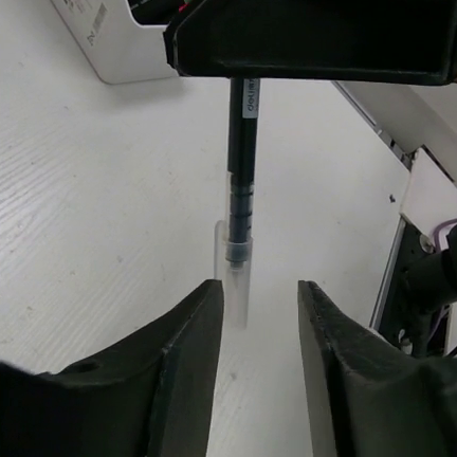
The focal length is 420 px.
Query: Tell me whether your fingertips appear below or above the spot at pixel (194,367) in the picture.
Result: above
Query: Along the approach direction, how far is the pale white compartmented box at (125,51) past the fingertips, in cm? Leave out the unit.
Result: 24.5
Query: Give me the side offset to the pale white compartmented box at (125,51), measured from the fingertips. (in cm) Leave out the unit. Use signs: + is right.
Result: -11.3
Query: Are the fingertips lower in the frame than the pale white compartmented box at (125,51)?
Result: yes
